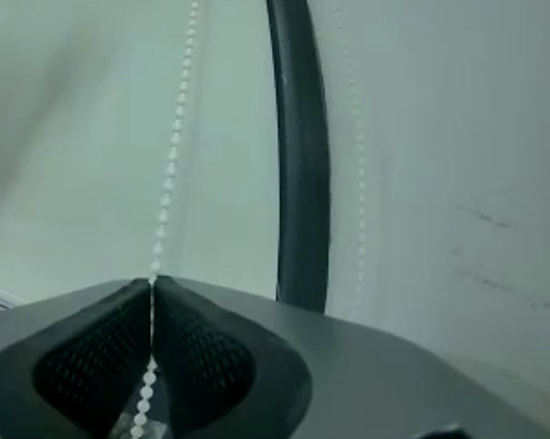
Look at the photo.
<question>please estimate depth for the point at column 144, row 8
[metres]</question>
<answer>about 0.217 m</answer>
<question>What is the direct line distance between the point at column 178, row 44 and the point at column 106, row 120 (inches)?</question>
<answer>about 4.3 in</answer>
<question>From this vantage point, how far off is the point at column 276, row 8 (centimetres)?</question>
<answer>about 24.1 cm</answer>
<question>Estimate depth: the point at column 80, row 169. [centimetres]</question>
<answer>about 21.6 cm</answer>
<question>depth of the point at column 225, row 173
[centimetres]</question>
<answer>about 23.5 cm</answer>
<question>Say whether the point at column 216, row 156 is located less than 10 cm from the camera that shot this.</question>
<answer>no</answer>
